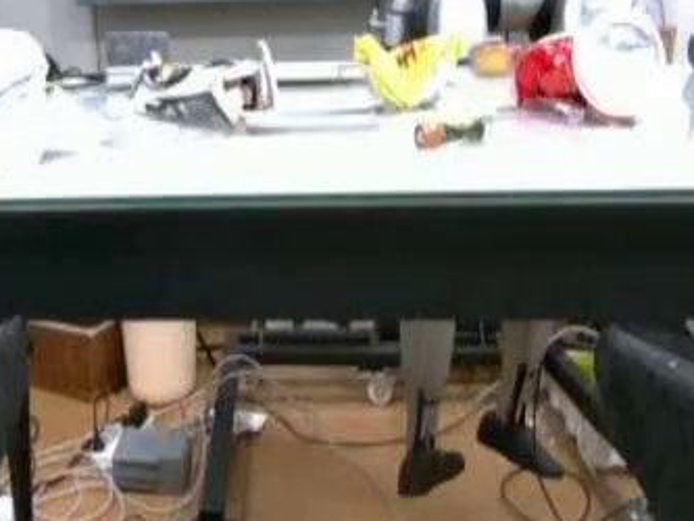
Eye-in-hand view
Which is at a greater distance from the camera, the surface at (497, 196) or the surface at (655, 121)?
surface at (655, 121)
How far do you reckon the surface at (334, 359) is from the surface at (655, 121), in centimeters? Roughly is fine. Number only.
163
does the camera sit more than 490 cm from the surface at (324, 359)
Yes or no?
No
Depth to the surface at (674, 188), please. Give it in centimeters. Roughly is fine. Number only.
29
